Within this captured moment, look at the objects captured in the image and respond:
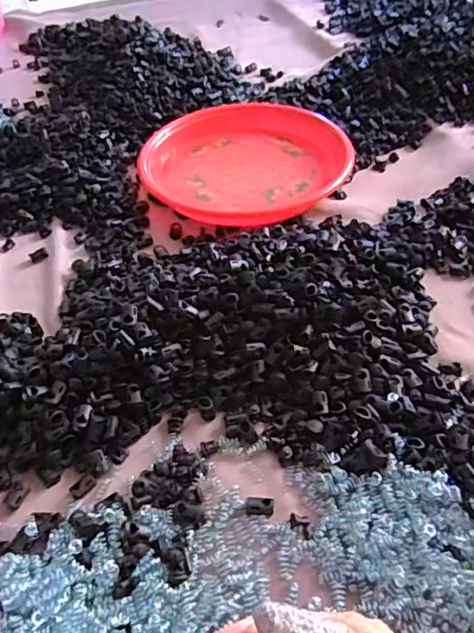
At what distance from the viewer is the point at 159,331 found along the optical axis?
1.500 feet

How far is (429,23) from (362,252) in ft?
1.647

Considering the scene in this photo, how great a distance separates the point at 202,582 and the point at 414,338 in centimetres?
26.9

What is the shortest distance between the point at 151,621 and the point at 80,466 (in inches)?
5.26

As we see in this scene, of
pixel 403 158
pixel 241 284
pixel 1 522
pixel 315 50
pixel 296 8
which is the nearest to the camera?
pixel 1 522

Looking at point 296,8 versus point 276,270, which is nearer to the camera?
point 276,270

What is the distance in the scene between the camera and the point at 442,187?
25.14 inches

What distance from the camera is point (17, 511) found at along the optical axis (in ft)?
1.300

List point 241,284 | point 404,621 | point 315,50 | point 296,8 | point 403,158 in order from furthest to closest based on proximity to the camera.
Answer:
1. point 296,8
2. point 315,50
3. point 403,158
4. point 241,284
5. point 404,621

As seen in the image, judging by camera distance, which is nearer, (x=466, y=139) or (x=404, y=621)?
(x=404, y=621)

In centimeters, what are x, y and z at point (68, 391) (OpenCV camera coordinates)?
(-13.6, 6.1, 42.8)

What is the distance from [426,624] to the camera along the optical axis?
0.331m

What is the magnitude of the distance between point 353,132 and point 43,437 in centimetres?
56.5

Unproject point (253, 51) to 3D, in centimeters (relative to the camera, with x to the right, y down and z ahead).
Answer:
(2.9, -47.0, 95.4)

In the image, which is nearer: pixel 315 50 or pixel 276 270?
pixel 276 270

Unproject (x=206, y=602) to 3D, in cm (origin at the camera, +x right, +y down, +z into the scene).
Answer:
(-2.0, 18.3, 34.2)

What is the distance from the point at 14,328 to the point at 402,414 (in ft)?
1.172

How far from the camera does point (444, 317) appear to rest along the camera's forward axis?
1.677 ft

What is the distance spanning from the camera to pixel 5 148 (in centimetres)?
70.5

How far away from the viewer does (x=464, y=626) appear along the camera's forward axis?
329mm

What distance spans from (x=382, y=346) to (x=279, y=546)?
0.189 meters

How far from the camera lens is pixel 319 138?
70.8cm

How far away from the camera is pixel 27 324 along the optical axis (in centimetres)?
51.4
